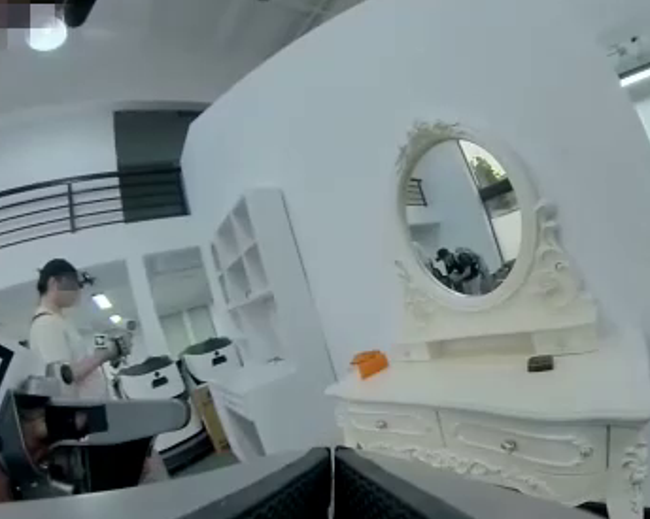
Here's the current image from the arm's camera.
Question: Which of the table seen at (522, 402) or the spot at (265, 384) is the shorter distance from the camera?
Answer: the table seen at (522, 402)

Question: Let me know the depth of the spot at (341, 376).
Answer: around 5.2 feet

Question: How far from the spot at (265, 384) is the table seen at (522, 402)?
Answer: around 4.2 feet

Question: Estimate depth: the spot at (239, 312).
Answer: around 6.9 feet

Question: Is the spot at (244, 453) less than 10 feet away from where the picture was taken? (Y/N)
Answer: Y

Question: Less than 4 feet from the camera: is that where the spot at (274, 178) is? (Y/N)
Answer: N

